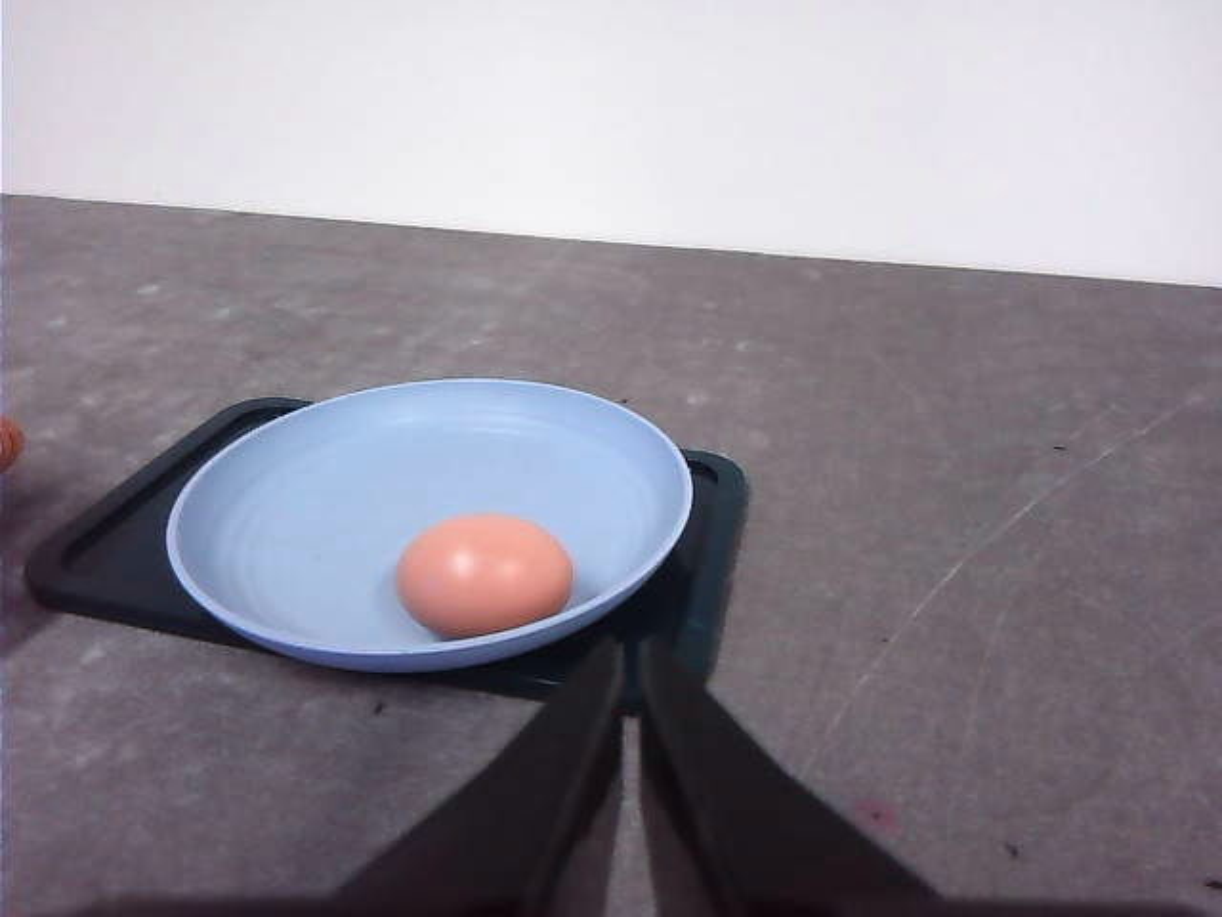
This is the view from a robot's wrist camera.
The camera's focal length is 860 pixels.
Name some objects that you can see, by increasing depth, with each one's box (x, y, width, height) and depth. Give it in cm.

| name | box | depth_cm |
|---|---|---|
| orange egg-shaped object | [397, 514, 176, 124] | 28.2 |
| orange round object | [0, 416, 25, 56] | 31.6 |
| black tray | [25, 397, 722, 302] | 34.3 |
| light blue plate | [166, 378, 525, 294] | 35.0 |

